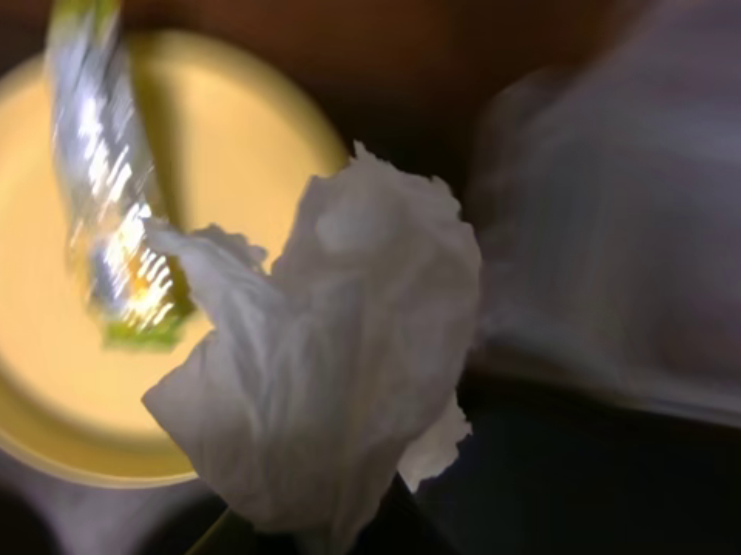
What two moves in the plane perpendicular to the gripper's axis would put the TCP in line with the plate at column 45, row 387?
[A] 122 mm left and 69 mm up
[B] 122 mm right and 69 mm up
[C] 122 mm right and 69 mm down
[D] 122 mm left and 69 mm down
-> [D]
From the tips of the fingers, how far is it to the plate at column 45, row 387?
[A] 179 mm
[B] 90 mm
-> [A]
